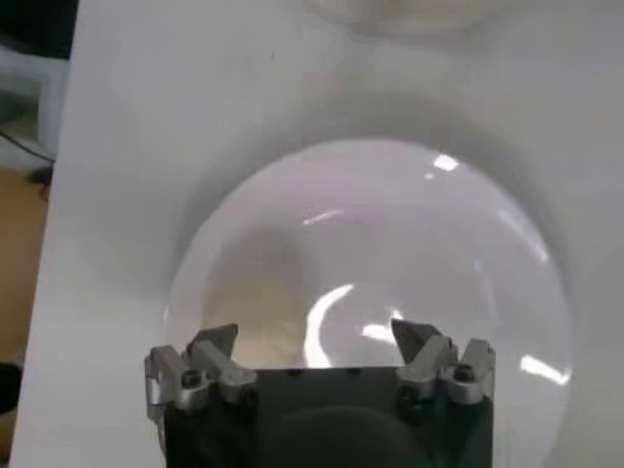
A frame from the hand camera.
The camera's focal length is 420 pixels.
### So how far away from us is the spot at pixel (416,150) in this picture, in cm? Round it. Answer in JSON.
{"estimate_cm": 33}

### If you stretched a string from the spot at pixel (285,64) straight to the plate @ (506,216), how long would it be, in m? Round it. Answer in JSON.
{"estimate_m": 0.22}

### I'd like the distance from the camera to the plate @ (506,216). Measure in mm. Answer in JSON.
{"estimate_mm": 332}

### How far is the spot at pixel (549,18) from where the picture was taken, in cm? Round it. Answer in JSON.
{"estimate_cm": 36}

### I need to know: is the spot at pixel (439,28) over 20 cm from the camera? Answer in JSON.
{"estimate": true}

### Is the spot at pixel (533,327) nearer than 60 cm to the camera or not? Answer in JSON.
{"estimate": true}

